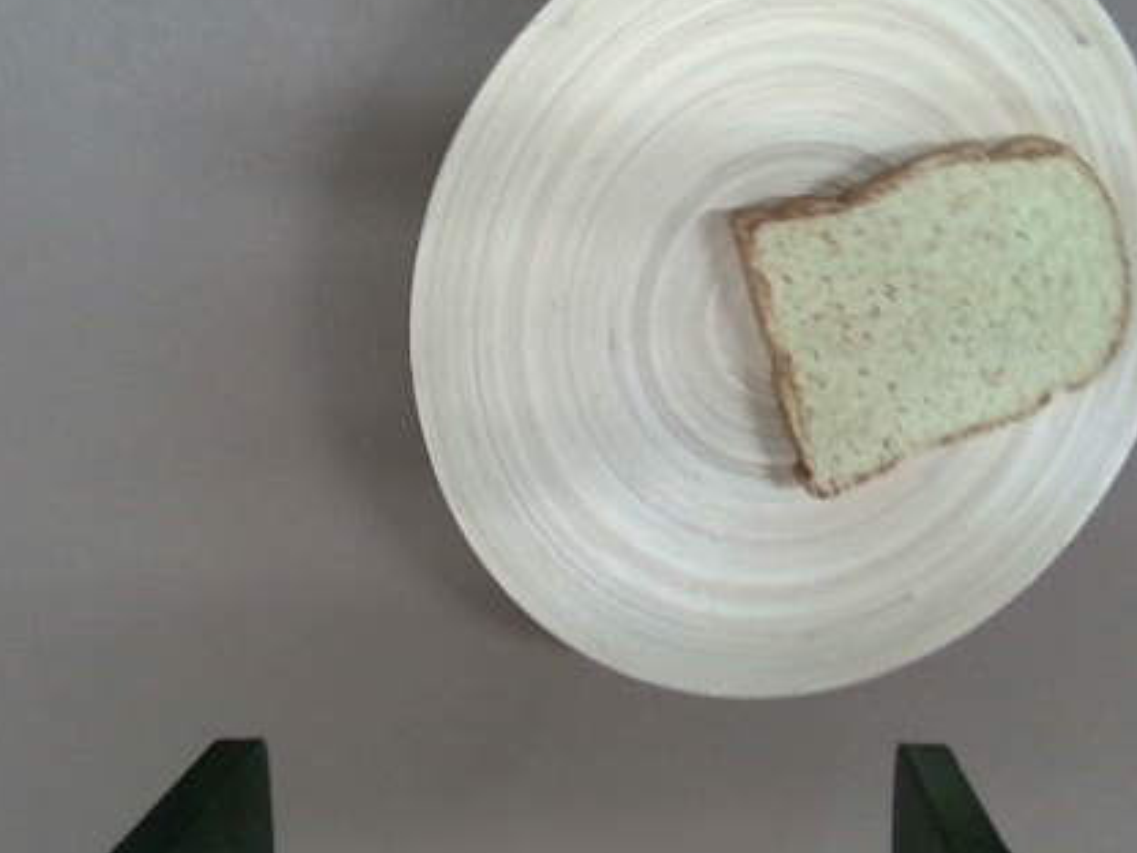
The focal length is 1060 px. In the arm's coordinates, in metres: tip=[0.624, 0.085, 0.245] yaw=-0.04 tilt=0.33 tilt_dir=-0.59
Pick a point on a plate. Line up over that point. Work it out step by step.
Plate: pixel (783, 39)
Where the gripper would land: (446, 441)
Offset right in the picture ≈ 0.128 m
Offset up in the picture ≈ 0.131 m
Picture right, in the arm's axes = (cos(yaw), sin(yaw)) = (cos(-0.04), sin(-0.04)) = (0.999, -0.040)
Picture up, in the arm's axes = (-sin(yaw), cos(yaw)) = (0.040, 0.999)
Move = offset right × picture right + offset up × picture up = 0.128 × (0.999, -0.040) + 0.131 × (0.040, 0.999) = (0.133, 0.126) m
Target = tip + move = (0.624, 0.085) + (0.133, 0.126) = (0.757, 0.211) m
Length of the move = √(0.133² + 0.126²) = 0.183 m
Already lined up (within 0.02 m)? 0.183 ≥ 0.02, so no
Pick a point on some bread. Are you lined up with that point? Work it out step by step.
Bread: pixel (947, 296)
Where the gripper would land: (446, 441)
Offset right in the picture ≈ 0.193 m
Offset up in the picture ≈ 0.038 m
Picture right, in the arm's axes = (cos(yaw), sin(yaw)) = (cos(-0.04), sin(-0.04)) = (0.999, -0.040)
Picture up, in the arm's axes = (-sin(yaw), cos(yaw)) = (0.040, 0.999)
Move = offset right × picture right + offset up × picture up = 0.193 × (0.999, -0.040) + 0.038 × (0.040, 0.999) = (0.194, 0.030) m
Target = tip + move = (0.624, 0.085) + (0.194, 0.030) = (0.818, 0.115) m
Length of the move = √(0.194² + 0.030²) = 0.196 m
Lined up (within 0.02 m)? 0.196 ≥ 0.02, so no
